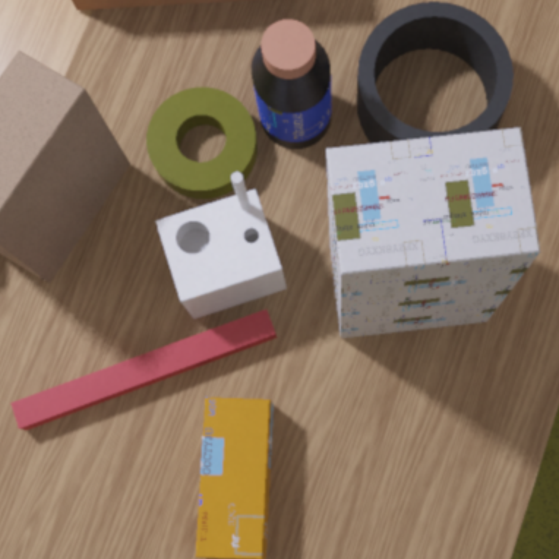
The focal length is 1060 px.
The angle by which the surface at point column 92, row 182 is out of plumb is 0 deg.
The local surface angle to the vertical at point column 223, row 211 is 90 deg.
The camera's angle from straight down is 13 deg.
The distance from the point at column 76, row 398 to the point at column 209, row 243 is 13 centimeters.
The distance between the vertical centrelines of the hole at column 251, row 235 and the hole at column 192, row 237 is 3 centimeters.
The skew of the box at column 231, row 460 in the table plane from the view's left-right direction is 87 deg.
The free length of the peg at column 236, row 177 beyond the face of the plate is 5 centimeters.
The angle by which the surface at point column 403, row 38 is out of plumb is 0 deg.
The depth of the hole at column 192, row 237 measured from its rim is 2 centimeters.
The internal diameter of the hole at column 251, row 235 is 1 centimeter.
